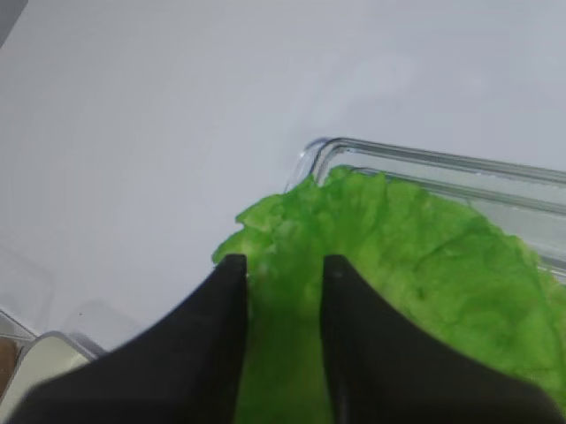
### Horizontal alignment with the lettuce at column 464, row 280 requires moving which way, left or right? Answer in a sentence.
With respect to the fingers, the lettuce at column 464, row 280 is located on the right.

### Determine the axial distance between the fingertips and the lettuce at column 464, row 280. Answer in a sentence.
In the gripper's forward direction, the gap from the tips to the lettuce at column 464, row 280 measures 0.017 meters.

